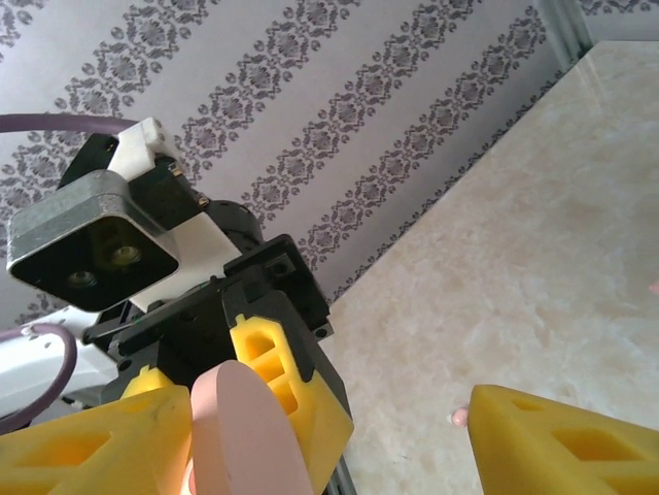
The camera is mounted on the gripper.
Q1. Is the gap between the fingertips and the lid at (248, 438) smaller than 1.6 inches? Write 1 for yes and 0 for no.
A1. 1

